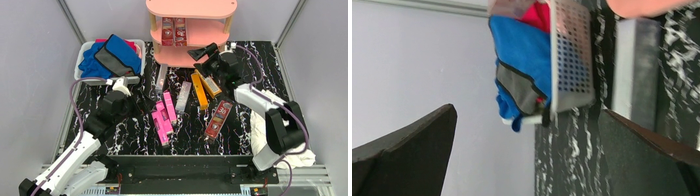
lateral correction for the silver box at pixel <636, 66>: 14.8 centimetres to the right
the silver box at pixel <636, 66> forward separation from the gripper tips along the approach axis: 15.4 centimetres
